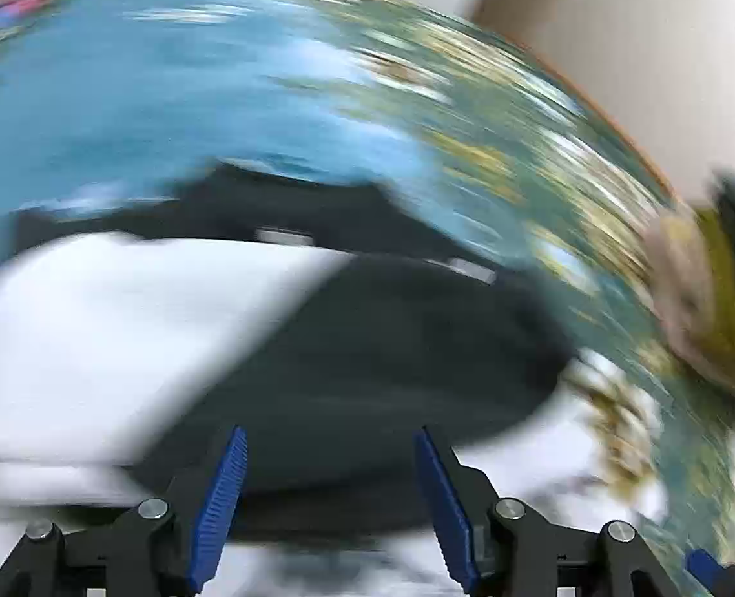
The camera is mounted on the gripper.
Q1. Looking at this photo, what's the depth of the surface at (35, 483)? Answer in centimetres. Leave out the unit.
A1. 11.2

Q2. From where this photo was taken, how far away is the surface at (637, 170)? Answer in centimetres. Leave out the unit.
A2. 77.7

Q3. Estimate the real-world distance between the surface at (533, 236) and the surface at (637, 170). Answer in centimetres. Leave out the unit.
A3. 67.7

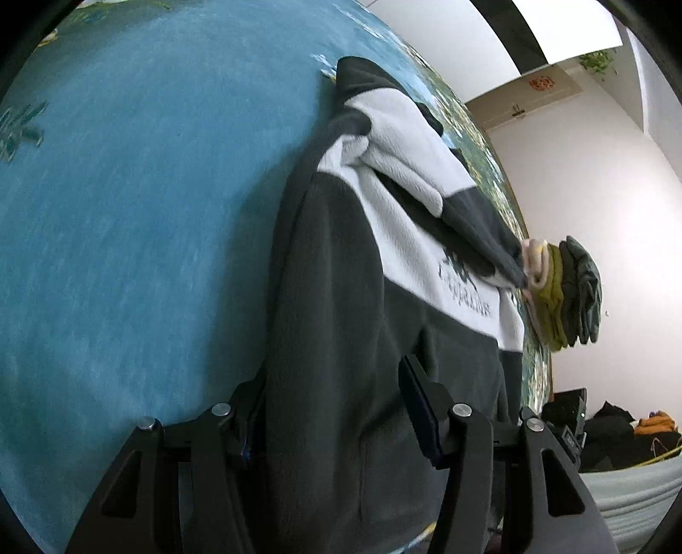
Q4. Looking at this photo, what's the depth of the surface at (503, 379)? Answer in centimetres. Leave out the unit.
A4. 25.3

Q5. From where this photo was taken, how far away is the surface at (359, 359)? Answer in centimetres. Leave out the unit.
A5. 11.6

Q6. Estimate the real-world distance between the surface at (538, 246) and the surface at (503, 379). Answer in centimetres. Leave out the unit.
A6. 53.7

